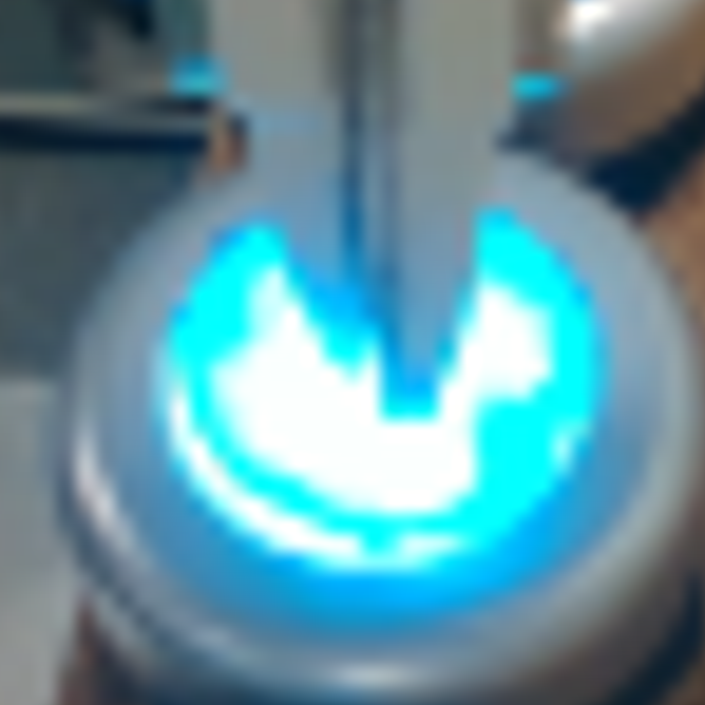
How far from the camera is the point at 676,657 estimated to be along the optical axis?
0.217 meters

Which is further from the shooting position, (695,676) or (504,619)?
(695,676)

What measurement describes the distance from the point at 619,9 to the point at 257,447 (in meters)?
0.072

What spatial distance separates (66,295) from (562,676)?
1747 millimetres

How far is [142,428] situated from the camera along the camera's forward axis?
7.78 inches

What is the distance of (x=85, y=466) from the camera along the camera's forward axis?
19.9 cm

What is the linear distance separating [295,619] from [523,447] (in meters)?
0.027

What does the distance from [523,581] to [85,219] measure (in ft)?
5.888

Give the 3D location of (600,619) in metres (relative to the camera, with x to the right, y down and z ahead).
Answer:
(0.023, 0.025, 0.189)

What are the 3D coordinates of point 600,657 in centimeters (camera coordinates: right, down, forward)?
(2.4, 2.9, 19.2)

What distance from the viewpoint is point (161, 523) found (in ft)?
0.635

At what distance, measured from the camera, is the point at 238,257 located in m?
0.203

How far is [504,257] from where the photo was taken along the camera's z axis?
19.9cm

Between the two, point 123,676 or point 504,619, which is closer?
point 504,619

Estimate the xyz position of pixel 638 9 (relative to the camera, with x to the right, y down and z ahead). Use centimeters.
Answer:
(3.3, -4.0, 22.9)

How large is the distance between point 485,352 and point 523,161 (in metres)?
0.028

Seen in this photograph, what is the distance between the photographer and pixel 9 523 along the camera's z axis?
2.449ft

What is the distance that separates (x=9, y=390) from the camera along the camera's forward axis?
2.553ft

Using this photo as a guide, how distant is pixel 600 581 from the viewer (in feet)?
0.620

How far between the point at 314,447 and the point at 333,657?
0.020 metres
